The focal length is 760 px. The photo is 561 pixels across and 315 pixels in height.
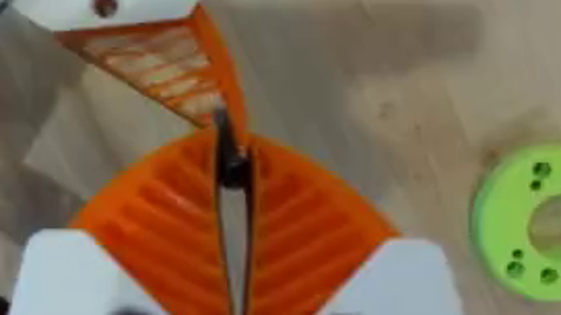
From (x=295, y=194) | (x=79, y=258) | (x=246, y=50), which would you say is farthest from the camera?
(x=246, y=50)

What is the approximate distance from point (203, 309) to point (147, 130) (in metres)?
0.31

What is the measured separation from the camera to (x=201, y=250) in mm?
138

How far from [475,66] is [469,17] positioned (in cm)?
2.7

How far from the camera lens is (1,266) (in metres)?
0.44

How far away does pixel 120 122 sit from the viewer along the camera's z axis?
16.70 inches

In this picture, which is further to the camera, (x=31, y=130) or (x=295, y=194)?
(x=31, y=130)

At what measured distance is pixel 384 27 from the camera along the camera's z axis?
421 millimetres

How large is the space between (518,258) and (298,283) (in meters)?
0.32

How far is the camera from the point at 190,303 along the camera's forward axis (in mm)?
126

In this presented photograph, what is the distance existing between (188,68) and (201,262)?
0.470ft

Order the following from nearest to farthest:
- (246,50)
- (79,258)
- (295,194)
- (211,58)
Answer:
(79,258)
(295,194)
(211,58)
(246,50)

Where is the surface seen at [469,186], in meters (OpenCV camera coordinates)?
(0.106, 0.016, 0.439)

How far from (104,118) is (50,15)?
7.28 inches

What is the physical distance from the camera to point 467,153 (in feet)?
1.43

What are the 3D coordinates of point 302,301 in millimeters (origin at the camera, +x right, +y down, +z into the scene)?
(3, 25, 131)

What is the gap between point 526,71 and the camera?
429mm

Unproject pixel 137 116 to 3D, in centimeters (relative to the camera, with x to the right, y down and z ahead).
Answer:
(-8.2, -2.4, 42.4)

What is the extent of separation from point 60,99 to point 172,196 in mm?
292

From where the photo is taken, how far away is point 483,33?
42.4cm

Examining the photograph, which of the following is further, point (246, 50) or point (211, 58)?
point (246, 50)

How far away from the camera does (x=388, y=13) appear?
1.378 feet
